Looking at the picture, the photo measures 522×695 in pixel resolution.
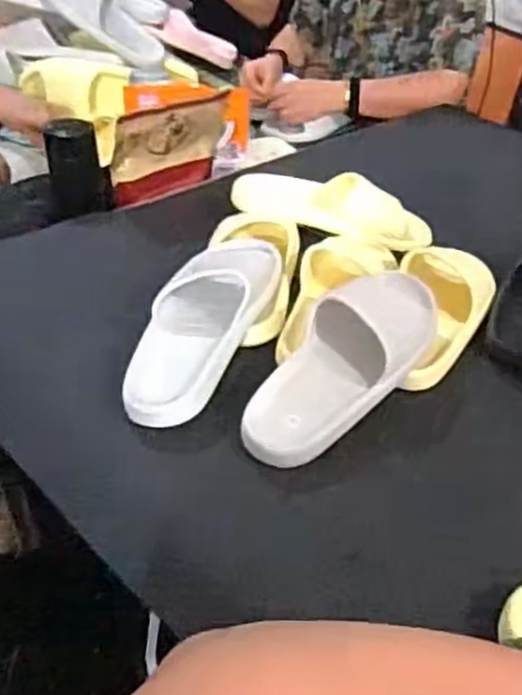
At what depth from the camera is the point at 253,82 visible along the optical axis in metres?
1.450

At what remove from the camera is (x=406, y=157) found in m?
1.091

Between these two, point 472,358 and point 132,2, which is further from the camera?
point 132,2

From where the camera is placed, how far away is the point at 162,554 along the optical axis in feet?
2.018

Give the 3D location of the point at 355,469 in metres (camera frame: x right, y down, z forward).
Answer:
(0.088, 0.110, 0.650)

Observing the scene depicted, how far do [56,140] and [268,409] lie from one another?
512mm

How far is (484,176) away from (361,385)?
0.541 metres

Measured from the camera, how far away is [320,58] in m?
1.618

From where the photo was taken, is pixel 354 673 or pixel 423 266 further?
pixel 423 266

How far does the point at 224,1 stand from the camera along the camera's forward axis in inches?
75.86

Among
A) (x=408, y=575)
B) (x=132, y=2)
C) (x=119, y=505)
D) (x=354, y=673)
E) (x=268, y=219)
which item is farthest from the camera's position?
(x=132, y=2)

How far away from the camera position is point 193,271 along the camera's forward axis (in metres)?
0.778

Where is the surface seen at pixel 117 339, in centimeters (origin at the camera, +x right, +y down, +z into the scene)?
(-13.4, -0.7, 74.0)

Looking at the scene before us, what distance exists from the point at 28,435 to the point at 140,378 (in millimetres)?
107

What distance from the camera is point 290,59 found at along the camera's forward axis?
5.473ft

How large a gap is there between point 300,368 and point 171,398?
12.2cm

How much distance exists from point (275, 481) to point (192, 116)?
57.9cm

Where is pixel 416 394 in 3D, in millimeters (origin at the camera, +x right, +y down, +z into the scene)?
(155, 47, 704)

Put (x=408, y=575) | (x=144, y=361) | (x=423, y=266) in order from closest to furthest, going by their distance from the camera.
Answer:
(x=408, y=575), (x=144, y=361), (x=423, y=266)

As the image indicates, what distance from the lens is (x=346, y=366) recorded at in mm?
687

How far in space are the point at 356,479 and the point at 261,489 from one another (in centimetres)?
8.4

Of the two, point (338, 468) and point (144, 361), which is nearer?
point (338, 468)

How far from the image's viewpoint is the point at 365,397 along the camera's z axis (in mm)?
671
